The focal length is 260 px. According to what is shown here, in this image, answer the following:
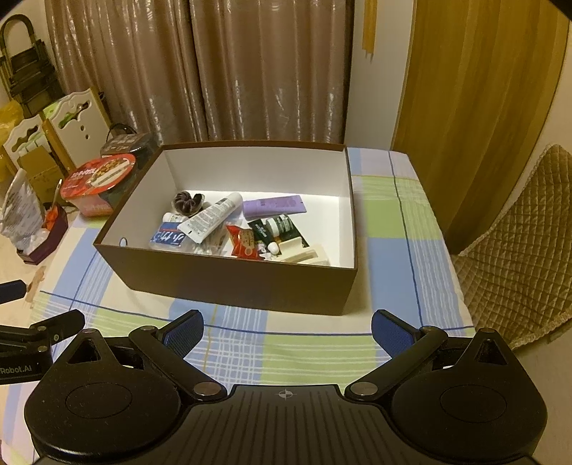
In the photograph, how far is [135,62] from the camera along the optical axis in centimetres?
106.6

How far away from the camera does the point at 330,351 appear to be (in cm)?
32.2

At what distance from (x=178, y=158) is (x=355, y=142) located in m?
0.918

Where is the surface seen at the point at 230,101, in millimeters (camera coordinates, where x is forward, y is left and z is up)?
(1350, 316, 837)

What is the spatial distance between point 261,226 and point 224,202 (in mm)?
77

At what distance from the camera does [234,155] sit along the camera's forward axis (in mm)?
448

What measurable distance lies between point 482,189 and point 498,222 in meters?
0.120

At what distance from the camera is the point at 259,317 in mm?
356

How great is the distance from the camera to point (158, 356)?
6.9cm

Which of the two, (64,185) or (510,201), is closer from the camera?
(64,185)

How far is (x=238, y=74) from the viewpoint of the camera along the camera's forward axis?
1210 mm

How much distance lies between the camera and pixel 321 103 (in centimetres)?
130.5

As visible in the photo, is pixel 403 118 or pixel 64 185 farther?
pixel 403 118

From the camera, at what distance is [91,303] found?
1.199 feet

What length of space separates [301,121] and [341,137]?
24.8cm

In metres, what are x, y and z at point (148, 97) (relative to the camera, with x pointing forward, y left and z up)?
(1.247, 0.810, 0.885)

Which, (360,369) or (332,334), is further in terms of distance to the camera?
(332,334)

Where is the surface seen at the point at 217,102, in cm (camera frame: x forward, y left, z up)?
(134.0, 39.5, 83.6)

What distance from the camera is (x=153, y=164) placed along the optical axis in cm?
42.3

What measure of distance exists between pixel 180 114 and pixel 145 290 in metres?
1.411

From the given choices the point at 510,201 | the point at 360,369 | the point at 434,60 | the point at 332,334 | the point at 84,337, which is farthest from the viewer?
the point at 510,201

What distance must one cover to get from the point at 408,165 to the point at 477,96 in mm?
285

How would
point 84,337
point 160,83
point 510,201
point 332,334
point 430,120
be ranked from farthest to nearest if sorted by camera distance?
point 160,83 → point 510,201 → point 430,120 → point 332,334 → point 84,337
